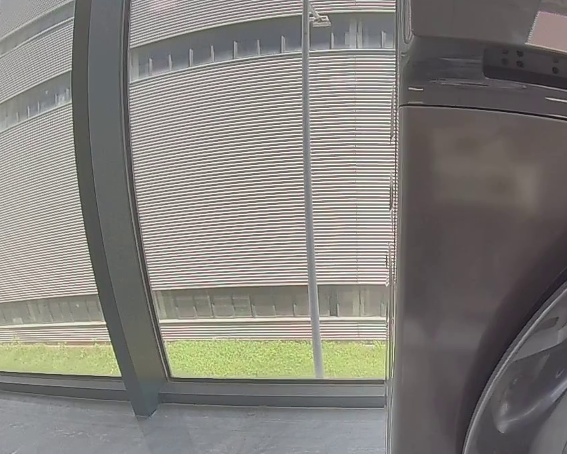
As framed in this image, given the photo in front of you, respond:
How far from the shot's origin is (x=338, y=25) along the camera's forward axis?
3.045ft

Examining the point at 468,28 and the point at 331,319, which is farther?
the point at 331,319

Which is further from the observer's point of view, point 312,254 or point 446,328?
point 312,254

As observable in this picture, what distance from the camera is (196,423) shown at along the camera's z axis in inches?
38.88

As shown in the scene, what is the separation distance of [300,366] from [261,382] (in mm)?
151

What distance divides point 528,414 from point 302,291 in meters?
0.877

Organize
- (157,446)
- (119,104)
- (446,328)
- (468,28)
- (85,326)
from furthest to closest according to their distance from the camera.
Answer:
(85,326) → (119,104) → (157,446) → (446,328) → (468,28)

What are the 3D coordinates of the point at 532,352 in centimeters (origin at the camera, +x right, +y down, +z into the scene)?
(15.6, 7.2, 17.6)

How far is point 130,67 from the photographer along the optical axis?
1.096m

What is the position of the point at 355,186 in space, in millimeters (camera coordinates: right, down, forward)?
(189, -112, 973)

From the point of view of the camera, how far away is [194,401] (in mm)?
1097

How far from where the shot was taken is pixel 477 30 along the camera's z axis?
0.617 ft

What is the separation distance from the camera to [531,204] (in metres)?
0.198

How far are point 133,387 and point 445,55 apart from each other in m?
1.193

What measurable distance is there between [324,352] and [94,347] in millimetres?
878

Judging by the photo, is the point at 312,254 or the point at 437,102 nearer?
the point at 437,102

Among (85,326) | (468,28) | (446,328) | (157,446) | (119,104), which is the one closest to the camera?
(468,28)

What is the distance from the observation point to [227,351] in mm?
1144

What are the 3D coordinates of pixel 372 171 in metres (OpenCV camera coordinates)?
(0.229, -0.155, 0.955)

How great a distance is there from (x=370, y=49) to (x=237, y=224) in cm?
59.8

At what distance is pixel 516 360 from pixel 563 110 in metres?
0.167

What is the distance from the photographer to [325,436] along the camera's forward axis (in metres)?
0.850

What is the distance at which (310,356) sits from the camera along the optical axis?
1074mm
